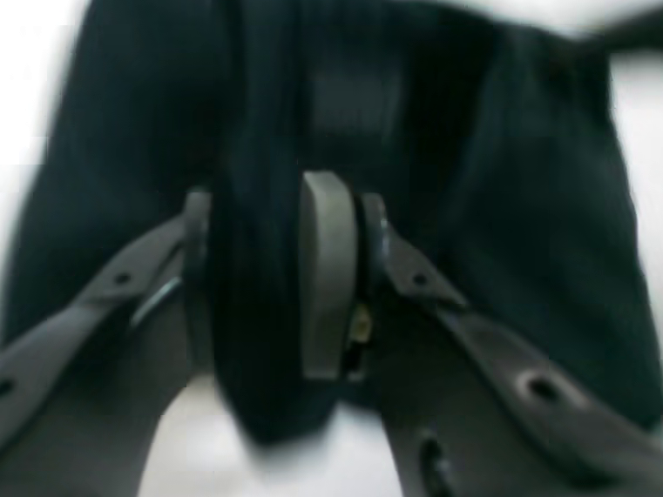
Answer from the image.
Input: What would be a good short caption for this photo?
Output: Gripper over dark fabric
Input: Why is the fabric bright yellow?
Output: It isn't; it's very dark, nearly black.
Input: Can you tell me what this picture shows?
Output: A blurry close-up shows the grey jaws of a gripper in front of a piece of dark cloth on a pale surface.
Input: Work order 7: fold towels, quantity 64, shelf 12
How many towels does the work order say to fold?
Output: 64 towels
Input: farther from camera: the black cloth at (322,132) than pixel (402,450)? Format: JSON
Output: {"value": true}
